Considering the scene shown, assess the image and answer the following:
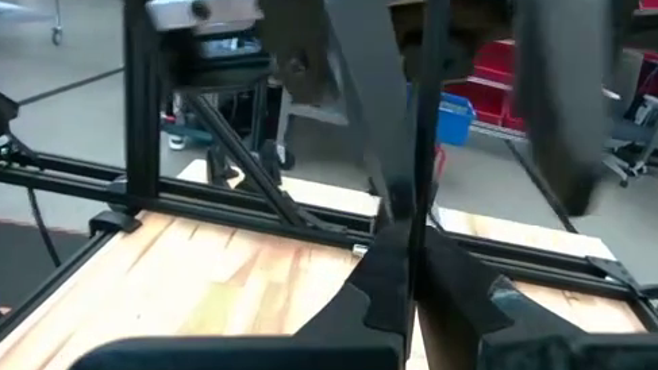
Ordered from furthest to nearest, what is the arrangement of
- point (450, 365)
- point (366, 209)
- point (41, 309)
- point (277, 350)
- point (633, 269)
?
point (633, 269), point (366, 209), point (41, 309), point (450, 365), point (277, 350)

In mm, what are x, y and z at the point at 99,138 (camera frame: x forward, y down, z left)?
(2532, -263, 1275)

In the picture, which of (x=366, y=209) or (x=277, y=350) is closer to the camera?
(x=277, y=350)

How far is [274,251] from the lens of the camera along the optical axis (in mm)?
602

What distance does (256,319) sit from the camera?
492 millimetres

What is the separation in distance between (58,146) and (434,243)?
2.688 m

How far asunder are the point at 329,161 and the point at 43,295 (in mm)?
2302

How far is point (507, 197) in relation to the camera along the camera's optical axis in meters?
2.825

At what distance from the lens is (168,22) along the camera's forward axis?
13.2cm

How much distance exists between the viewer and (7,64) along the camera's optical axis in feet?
10.956

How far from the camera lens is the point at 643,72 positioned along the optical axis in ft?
11.111

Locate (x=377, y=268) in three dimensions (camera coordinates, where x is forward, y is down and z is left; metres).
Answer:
(0.080, 0.015, -0.009)

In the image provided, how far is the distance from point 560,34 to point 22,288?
1792 mm

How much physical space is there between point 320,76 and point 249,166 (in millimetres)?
489

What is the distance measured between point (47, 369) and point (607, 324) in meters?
0.642

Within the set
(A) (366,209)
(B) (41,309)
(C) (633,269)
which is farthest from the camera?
(C) (633,269)

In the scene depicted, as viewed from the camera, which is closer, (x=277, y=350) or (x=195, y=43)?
(x=277, y=350)

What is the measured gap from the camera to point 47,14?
3927 millimetres

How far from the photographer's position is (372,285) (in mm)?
73

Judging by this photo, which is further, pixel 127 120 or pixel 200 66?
pixel 127 120

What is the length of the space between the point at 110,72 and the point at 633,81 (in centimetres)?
405.0

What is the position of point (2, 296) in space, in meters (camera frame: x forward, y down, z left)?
(1.462, 0.347, 1.019)

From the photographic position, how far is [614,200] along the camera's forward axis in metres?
3.075
